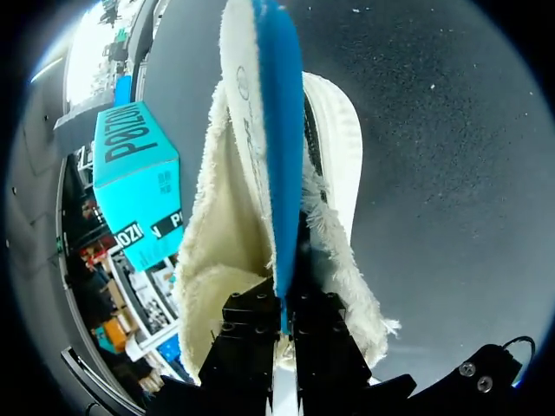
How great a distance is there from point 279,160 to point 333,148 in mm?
49

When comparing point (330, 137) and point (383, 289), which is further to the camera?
point (383, 289)

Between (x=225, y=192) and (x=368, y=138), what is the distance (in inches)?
3.57

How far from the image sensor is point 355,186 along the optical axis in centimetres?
10.5

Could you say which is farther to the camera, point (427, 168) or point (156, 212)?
point (156, 212)

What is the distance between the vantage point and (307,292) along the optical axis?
0.089m

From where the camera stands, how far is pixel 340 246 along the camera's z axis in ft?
0.290

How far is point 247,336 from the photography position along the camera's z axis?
0.062 meters

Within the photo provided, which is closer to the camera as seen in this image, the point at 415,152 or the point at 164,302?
the point at 415,152

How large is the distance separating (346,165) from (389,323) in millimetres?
144

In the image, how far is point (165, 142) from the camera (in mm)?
262

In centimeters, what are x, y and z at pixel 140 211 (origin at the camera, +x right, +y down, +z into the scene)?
(-25.1, -0.2, 25.0)

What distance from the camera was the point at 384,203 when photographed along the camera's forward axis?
0.099 meters

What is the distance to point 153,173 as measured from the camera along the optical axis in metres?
0.231

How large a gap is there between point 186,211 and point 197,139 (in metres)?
0.167

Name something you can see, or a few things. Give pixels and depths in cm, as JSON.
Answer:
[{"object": "insole", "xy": [279, 131], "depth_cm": 4.9}]

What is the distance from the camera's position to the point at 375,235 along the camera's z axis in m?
0.110

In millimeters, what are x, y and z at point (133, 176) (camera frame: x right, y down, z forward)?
(-222, -55, 200)
